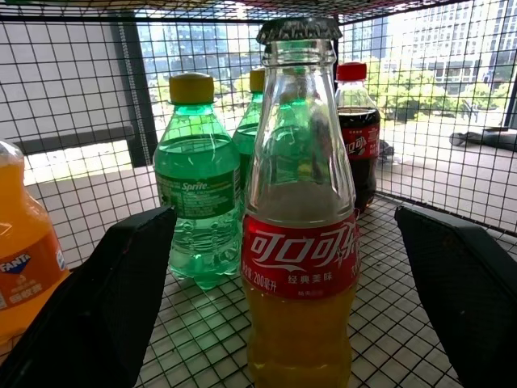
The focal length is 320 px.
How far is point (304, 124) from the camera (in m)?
0.127
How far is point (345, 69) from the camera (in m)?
0.312
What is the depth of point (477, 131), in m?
0.589
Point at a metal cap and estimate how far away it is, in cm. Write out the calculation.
Location: (299, 31)
Edge pixels: (259, 33), (338, 26)
Span in the image = √((338 − 259)² + (33 − 26)²) = 79 px
Physical span ≈ 2.9 cm
Distance = focal length × physical span / span in the image = 320 × 2.9 / 79 = 11.7 cm
